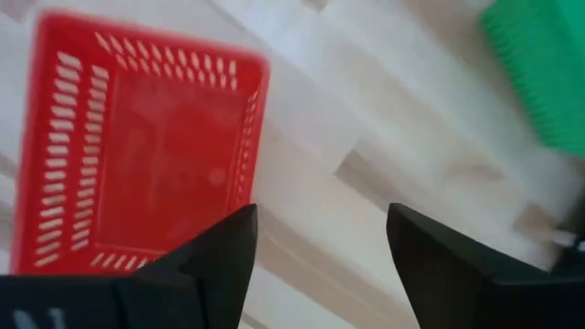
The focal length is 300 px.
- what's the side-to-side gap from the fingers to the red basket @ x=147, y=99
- Roughly 0.114 m left for the red basket @ x=147, y=99.
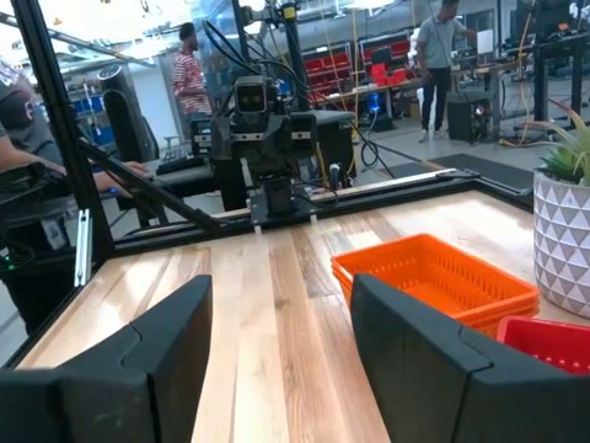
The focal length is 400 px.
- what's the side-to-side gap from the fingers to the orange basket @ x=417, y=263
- Roughly 0.183 m right for the orange basket @ x=417, y=263.
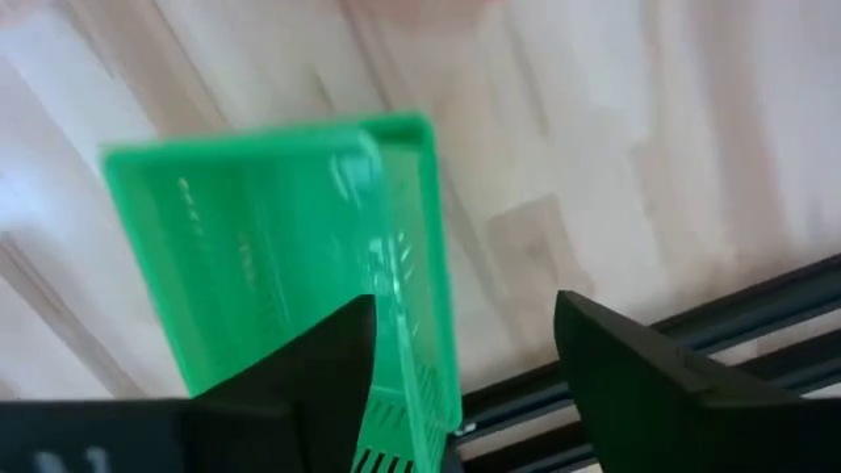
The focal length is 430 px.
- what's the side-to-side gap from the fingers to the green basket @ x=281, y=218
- Roughly 0.086 m left for the green basket @ x=281, y=218.
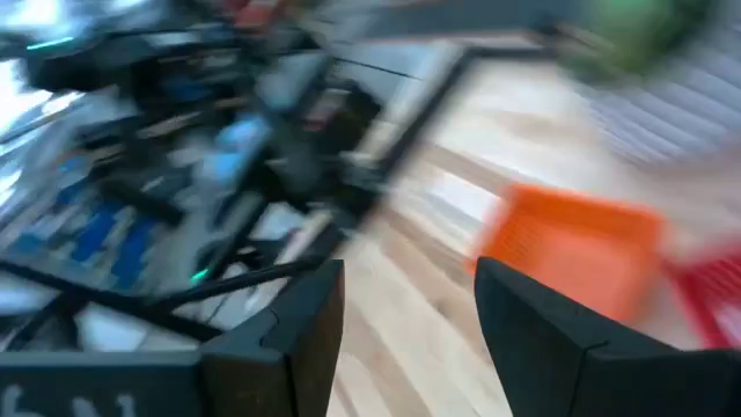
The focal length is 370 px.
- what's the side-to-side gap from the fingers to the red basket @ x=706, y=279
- Roughly 0.267 m right for the red basket @ x=706, y=279.
